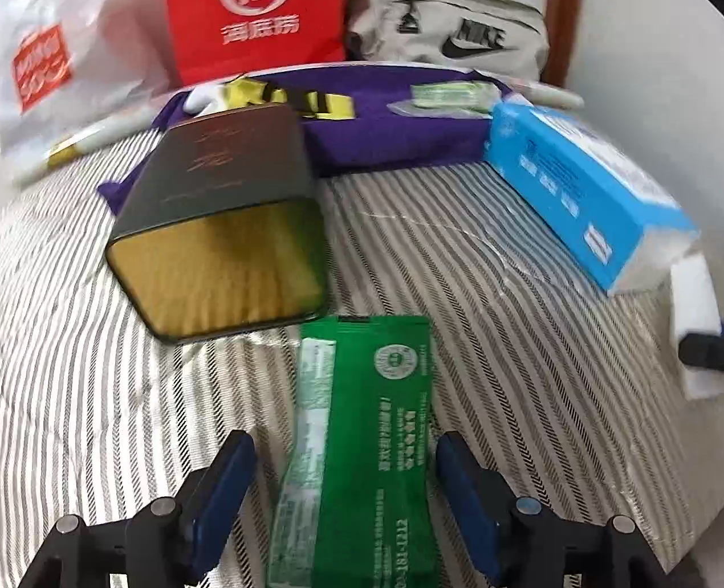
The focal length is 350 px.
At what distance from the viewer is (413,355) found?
5.53 inches

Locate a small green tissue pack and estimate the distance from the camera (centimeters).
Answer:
(444, 94), 28.7 centimeters

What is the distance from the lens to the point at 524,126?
20.3cm

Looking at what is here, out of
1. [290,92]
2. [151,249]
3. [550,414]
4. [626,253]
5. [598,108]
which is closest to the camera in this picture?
[151,249]

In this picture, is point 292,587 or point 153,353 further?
point 153,353

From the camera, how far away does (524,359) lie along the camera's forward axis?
0.143 m

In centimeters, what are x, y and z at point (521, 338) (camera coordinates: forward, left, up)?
(15.0, -7.4, -1.9)

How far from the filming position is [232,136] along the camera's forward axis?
14.0 cm

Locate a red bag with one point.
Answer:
[254,15]

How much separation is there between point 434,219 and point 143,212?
15.8cm

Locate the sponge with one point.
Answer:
(695, 317)

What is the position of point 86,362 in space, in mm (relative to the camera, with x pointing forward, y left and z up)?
(131, 135, -28)

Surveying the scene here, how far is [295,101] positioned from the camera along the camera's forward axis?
0.842ft

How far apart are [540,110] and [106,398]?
12.96 inches

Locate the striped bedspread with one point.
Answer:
(37,408)

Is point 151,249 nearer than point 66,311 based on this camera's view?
Yes

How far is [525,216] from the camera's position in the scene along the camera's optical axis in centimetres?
22.0

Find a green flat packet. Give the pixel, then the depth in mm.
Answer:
(362, 476), 107 mm

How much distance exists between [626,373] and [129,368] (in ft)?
0.795

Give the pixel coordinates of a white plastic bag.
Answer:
[49, 66]

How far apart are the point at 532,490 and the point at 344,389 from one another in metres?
0.083

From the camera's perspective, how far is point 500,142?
235 millimetres

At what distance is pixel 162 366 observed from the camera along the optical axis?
0.434 ft
